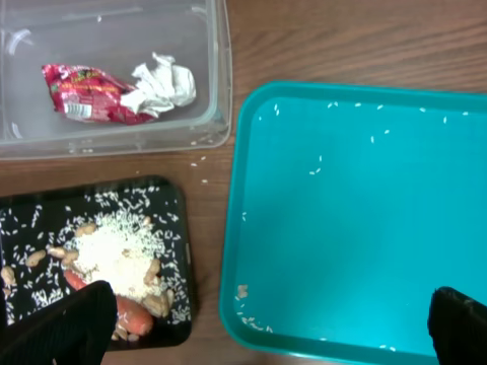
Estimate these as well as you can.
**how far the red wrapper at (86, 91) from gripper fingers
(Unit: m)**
0.390 meters

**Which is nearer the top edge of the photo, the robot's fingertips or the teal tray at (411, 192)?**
The teal tray at (411, 192)

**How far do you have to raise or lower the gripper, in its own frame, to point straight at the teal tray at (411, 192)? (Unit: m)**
Down 0.097 meters

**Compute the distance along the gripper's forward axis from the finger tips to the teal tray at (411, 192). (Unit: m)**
0.253 meters

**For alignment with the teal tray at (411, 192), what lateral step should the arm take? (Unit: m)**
Right 0.152 meters

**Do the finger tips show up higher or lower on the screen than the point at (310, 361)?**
Higher

